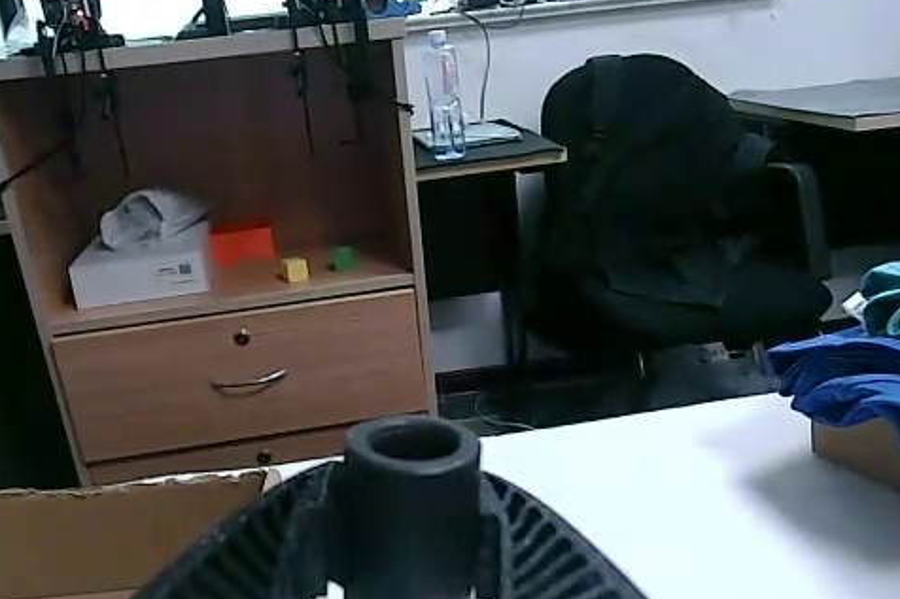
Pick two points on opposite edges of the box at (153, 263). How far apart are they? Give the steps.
Real size ≈ 15.1 cm
Edges: (71, 277), (204, 256)
Size in pixels = √((204 − 71)² + (277 − 256)²) = 135 px
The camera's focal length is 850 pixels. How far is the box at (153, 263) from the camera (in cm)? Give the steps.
Distance = focal length × real size / size in pixels = 850 × 15.1 / 135 = 95.1 cm
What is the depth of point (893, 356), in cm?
32.5
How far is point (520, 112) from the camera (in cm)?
159.7
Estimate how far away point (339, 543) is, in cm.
13.3
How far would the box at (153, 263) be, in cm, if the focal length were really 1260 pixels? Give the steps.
Distance = focal length × real size / size in pixels = 1260 × 15.1 / 135 = 140.9 cm
